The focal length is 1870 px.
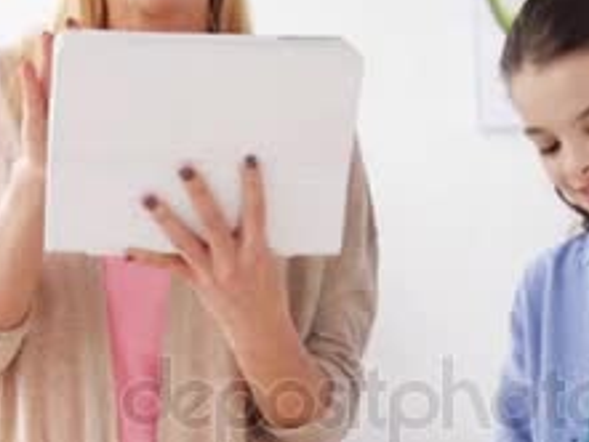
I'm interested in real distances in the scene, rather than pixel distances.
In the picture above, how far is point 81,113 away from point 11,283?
21 centimetres

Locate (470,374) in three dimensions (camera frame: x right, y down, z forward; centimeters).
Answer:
(36, 31, 379)

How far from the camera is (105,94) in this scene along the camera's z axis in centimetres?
158

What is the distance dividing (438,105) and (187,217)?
2.19 meters

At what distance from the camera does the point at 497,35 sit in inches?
149

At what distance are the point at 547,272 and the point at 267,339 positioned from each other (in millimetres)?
321

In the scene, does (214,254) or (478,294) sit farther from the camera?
(478,294)

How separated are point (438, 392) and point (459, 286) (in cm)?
22

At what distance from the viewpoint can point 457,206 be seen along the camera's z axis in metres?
3.81

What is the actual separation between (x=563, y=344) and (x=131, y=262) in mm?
435

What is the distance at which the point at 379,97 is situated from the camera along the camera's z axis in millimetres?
3848

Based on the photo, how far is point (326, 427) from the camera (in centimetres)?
179

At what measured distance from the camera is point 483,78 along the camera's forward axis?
379 centimetres

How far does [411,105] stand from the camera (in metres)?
3.83

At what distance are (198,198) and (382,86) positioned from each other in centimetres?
222

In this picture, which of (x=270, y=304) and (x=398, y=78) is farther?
(x=398, y=78)

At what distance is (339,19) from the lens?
388 cm

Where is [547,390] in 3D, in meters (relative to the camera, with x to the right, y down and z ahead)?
(0.25, 0.17, 1.83)

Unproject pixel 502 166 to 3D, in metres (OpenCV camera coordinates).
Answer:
(0.42, -0.11, 3.79)

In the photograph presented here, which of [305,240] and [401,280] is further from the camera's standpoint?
[401,280]

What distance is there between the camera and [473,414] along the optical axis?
3789 millimetres
